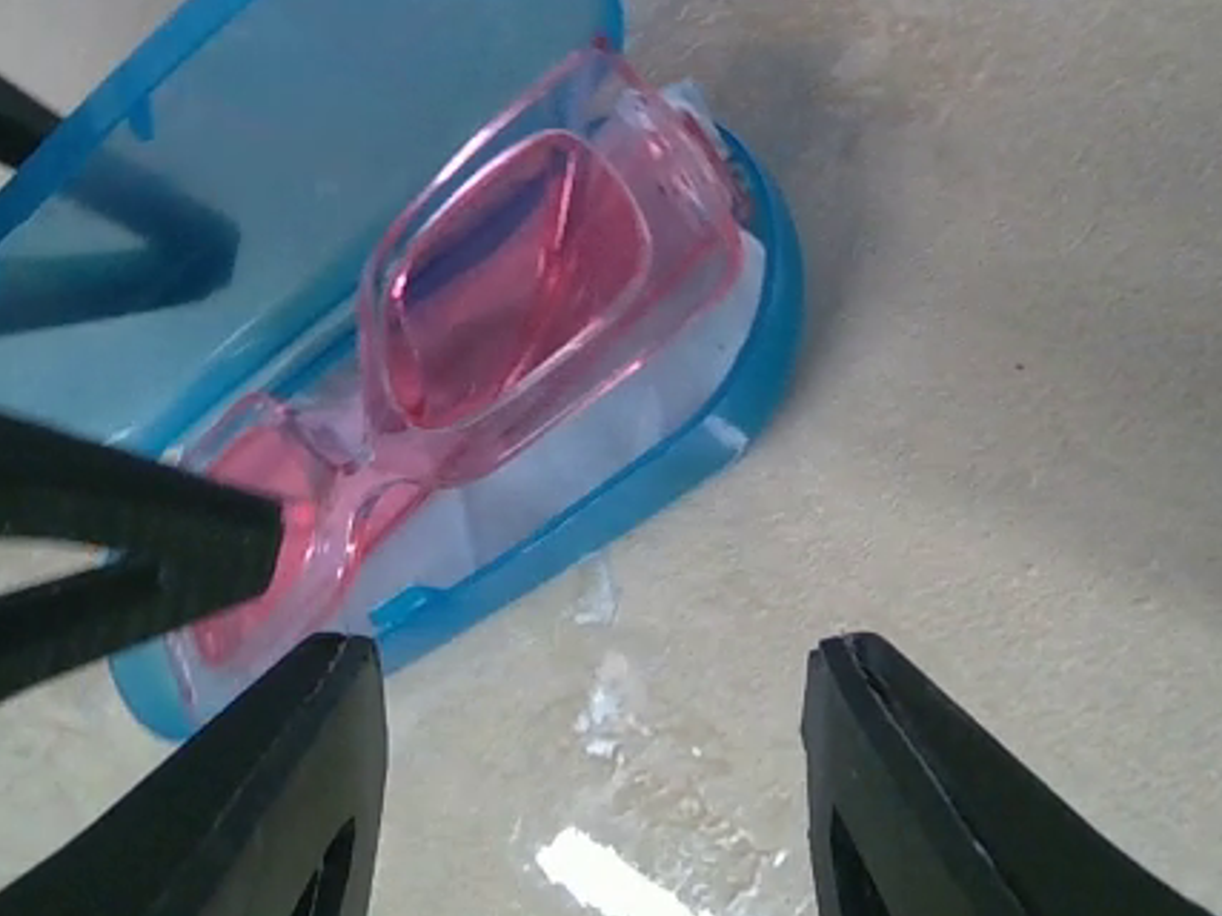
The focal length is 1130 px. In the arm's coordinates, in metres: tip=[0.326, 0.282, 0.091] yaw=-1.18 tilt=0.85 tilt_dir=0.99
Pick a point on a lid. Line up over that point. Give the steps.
Lid: at (250, 198)
Going straight down, the gripper lands at: (896, 638)
Error right in the image ≈ -0.079 m
Error up in the image ≈ 0.065 m
Image right, in the arm's axes = (cos(yaw), sin(yaw)) = (cos(-1.18), sin(-1.18)) = (0.381, -0.925)
Image up, in the arm's axes = (-sin(yaw), cos(yaw)) = (0.925, 0.381)
Move = error right * image right + error up * image up = -0.079 * (0.381, -0.925) + 0.065 * (0.925, 0.381) = (0.030, 0.098) m
Goal = tip + move = (0.326, 0.282) + (0.030, 0.098) = (0.356, 0.380) m
Length of the move = sqrt(0.030^2 + 0.098^2) = 0.102 m
Lined up before the move (within 0.02 m)? 0.102 >= 0.02, so no
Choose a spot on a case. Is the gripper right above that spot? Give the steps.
Case: at (585, 536)
Going straight down, the gripper lands at: (896, 638)
Error right in the image ≈ -0.050 m
Error up in the image ≈ 0.015 m
Image right, in the arm's axes = (cos(yaw), sin(yaw)) = (cos(-1.18), sin(-1.18)) = (0.381, -0.925)
Image up, in the arm's axes = (-sin(yaw), cos(yaw)) = (0.925, 0.381)
Move = error right * image right + error up * image up = -0.050 * (0.381, -0.925) + 0.015 * (0.925, 0.381) = (-0.005, 0.052) m
Goal = tip + move = (0.326, 0.282) + (-0.005, 0.052) = (0.321, 0.334) m
Length of the move = sqrt((-0.005)^2 + 0.052^2) = 0.052 m
Lined up (within 0.02 m)? 0.052 >= 0.02, so no
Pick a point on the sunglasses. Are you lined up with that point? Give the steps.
Sunglasses: at (536, 270)
Going straight down, the gripper lands at: (896, 638)
Error right in the image ≈ -0.043 m
Error up in the image ≈ 0.054 m
Image right, in the arm's axes = (cos(yaw), sin(yaw)) = (cos(-1.18), sin(-1.18)) = (0.381, -0.925)
Image up, in the arm's axes = (-sin(yaw), cos(yaw)) = (0.925, 0.381)
Move = error right * image right + error up * image up = -0.043 * (0.381, -0.925) + 0.054 * (0.925, 0.381) = (0.034, 0.060) m
Goal = tip + move = (0.326, 0.282) + (0.034, 0.060) = (0.360, 0.342) m
Length of the move = sqrt(0.034^2 + 0.060^2) = 0.069 m
Lined up (within 0.02 m)? 0.069 >= 0.02, so no
